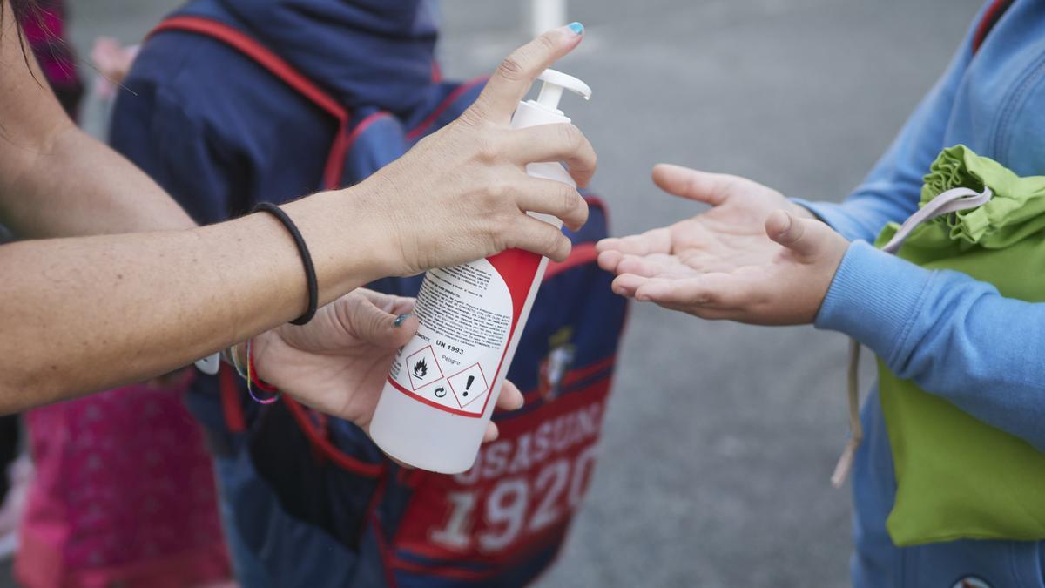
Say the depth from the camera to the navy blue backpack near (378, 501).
Approximately 0.97 meters.
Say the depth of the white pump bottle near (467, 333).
Approximately 0.76 meters.
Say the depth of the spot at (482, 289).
Approximately 0.75 meters.
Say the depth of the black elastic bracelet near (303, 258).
Approximately 0.72 meters.
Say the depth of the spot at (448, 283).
Approximately 0.76 meters.
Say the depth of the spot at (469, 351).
Approximately 0.76 meters.
